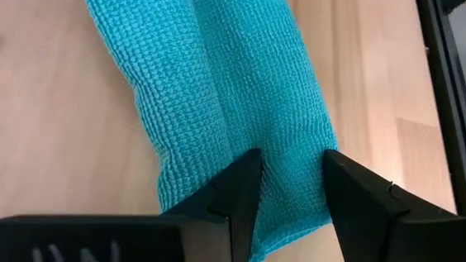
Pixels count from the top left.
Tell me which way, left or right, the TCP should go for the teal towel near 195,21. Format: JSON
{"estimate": "left"}
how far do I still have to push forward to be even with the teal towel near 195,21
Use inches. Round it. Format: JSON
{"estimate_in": 1}
